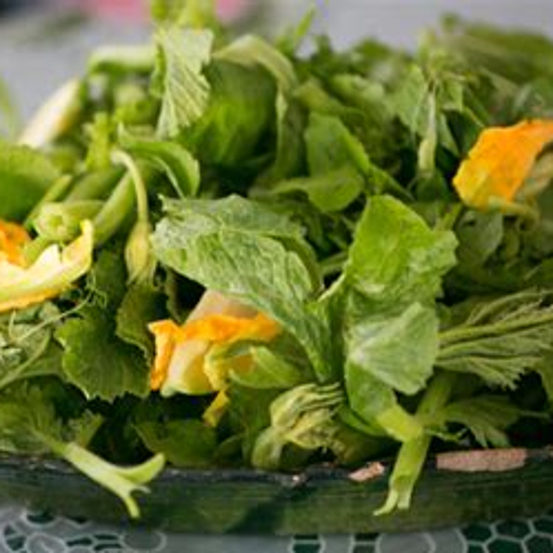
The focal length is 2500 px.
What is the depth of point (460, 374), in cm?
93.3
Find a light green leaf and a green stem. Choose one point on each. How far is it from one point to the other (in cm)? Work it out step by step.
Light green leaf: at (247, 263), depth ≈ 89.7 cm
Green stem: at (416, 447), depth ≈ 89.5 cm
Offset across the image ≈ 8.9 cm
Depth offset = 89.7 - 89.5 = 0.2 cm
Straight-line distance = sqrt(offset across the image^2 + depth offset^2) = sqrt(8.9^2 + 0.2^2) = 8.9 cm
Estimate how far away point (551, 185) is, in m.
1.004
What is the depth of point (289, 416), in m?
0.902
